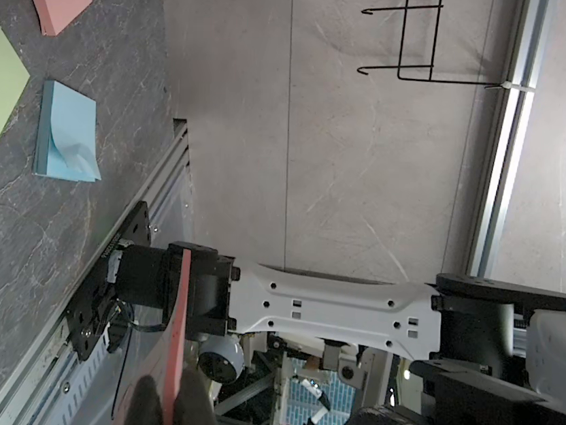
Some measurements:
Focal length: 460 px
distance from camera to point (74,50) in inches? 15.2 inches
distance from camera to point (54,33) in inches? 13.0 inches
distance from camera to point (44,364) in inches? 15.8 inches
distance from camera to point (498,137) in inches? 28.2 inches
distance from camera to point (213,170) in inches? 32.4 inches
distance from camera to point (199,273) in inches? 18.2 inches
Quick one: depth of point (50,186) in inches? 14.7 inches
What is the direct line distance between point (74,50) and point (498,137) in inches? 22.9 inches
